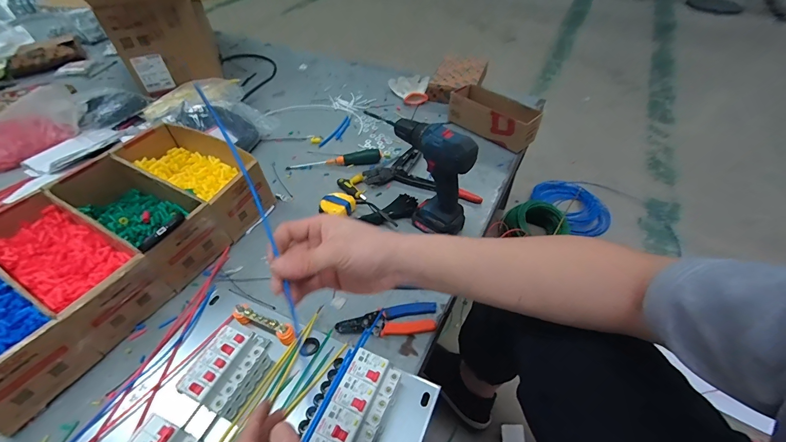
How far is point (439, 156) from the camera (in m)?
0.628
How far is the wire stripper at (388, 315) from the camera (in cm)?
56.4
